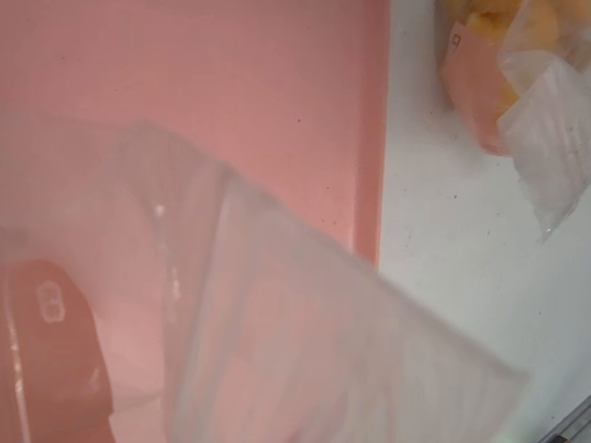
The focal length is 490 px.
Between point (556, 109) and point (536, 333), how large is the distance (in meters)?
0.307

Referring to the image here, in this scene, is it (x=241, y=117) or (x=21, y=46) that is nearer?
(x=21, y=46)

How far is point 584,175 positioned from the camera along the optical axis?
27.2 cm

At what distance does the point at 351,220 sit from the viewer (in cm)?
26.5

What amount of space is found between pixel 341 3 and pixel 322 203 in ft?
0.273

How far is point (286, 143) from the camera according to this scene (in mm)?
217

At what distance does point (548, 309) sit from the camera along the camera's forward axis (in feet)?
1.656

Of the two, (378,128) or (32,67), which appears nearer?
(32,67)

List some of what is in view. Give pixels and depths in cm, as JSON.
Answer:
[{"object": "white table", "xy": [428, 286], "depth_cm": 34.1}]

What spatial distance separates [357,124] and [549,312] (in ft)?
1.134

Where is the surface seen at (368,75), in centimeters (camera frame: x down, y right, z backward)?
(-6.3, 3.1, -24.2)

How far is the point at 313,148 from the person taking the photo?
0.230m

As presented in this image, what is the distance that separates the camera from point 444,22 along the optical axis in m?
0.274

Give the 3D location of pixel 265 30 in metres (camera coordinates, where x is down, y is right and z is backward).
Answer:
(-0.070, -0.013, -0.192)

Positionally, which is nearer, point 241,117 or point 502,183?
point 241,117

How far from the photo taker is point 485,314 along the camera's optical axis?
416 millimetres

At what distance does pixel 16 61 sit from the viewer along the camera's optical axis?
12.7 centimetres

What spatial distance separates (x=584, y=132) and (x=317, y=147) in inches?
4.60
